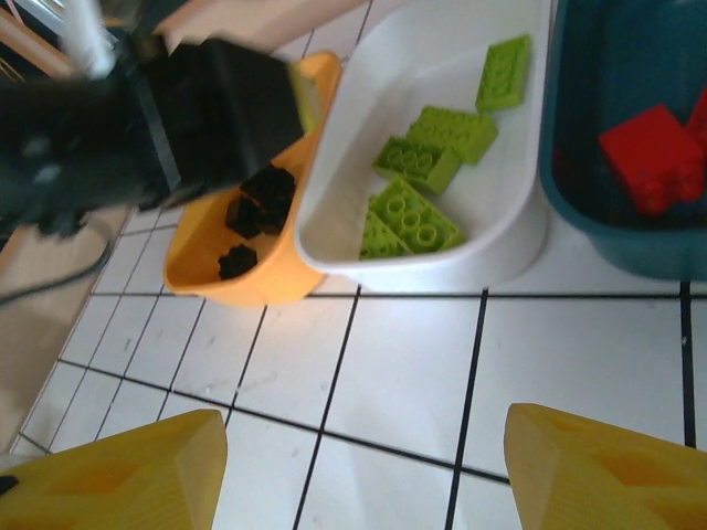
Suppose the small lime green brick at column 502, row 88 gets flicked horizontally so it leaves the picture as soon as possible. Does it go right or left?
right
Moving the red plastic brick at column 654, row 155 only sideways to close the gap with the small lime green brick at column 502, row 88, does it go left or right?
left
